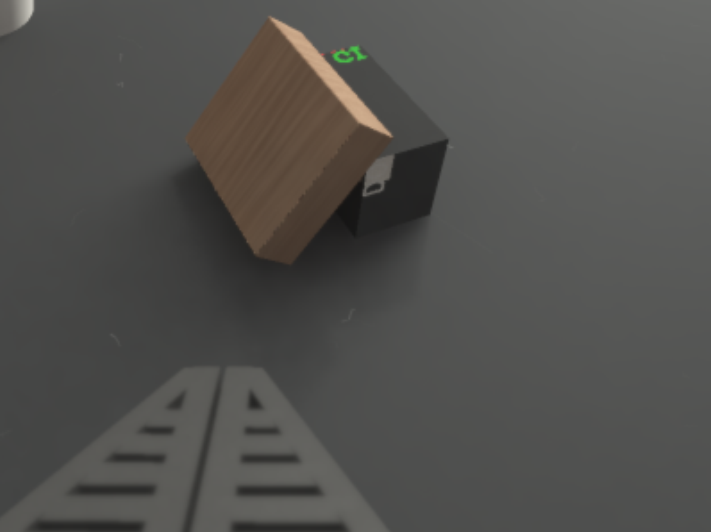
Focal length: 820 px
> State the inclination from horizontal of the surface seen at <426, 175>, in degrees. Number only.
90
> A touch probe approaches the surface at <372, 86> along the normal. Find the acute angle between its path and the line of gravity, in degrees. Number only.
0
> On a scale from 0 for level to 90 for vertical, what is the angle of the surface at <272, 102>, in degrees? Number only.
54
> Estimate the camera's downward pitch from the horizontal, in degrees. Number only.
47
